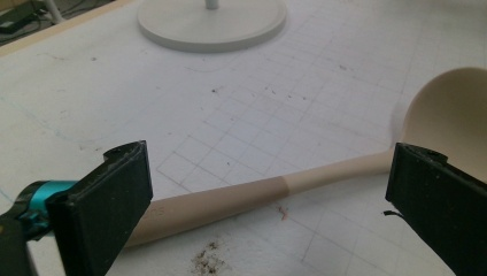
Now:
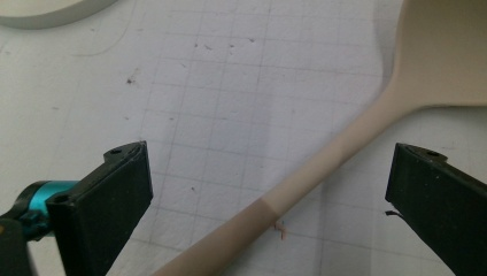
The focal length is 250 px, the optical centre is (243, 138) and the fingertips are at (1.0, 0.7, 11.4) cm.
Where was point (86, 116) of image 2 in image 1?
[175, 98]
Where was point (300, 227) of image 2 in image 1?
[300, 217]
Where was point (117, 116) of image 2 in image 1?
[196, 106]
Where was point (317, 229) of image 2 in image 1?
[313, 224]
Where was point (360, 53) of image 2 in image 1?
[377, 129]
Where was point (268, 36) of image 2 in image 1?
[316, 100]
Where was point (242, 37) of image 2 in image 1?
[299, 94]
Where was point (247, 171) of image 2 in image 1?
[272, 167]
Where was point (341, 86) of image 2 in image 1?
[358, 142]
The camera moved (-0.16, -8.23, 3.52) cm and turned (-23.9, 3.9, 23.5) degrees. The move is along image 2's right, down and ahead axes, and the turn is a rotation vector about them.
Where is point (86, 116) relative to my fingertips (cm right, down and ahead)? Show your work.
Match in image 1: (175, 98)
Lens distortion: small
Corrected for the turn = (175, 98) rotated by (23.9, -3.9, -23.5) degrees = (109, 20)
Disparity in y = 20 − 116 = -96 px
Pixels from centre = 20 − 138 = -118 px
Depth = (focal length × move down − pixels from centre × move ahead) / disparity = (250 × (-8.23) − (-118) × 3.52) / (-96) = (-2057.5 − (-415.36)) / (-96) = -1642.14 / (-96) = 17.1 cm
Right of the camera = (x − centre x) × depth / focal length = (86 − 243) × 17.1 / 250 = -10.7 cm
Down from the camera = (y − centre y) × depth / focal length = (116 − 138) × 17.1 / 250 = -1.5 cm
From the fingertips = (right, down, depth) − fingertips = (-10.7, -1.5, 17.1) − (1.0, 0.7, 11.4) = (-11.7, -2.2, 5.7) cm
Between the fingers? no
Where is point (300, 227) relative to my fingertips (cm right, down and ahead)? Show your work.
Match in image 1: (300, 217)
Lens distortion: small
Corrected for the turn = (300, 217) rotated by (23.9, -3.9, -23.5) degrees = (286, 88)
Disparity in y = 88 − 227 = -139 px
Pixels from centre = 88 − 138 = -50 px
Depth = (focal length × move down − pixels from centre × move ahead) / disparity = (250 × (-8.23) − (-50) × 3.52) / (-139) = (-2057.5 − (-176)) / (-139) = -1881.5 / (-139) = 13.5 cm
Right of the camera = (x − centre x) × depth / focal length = (300 − 243) × 13.5 / 250 = 3.1 cm
Down from the camera = (y − centre y) × depth / focal length = (227 − 138) × 13.5 / 250 = 4.8 cm
From the fingertips = (right, down, depth) − fingertips = (3.1, 4.8, 13.5) − (1.0, 0.7, 11.4) = (2.1, 4.1, 2.1) cm
Between the fingers? no
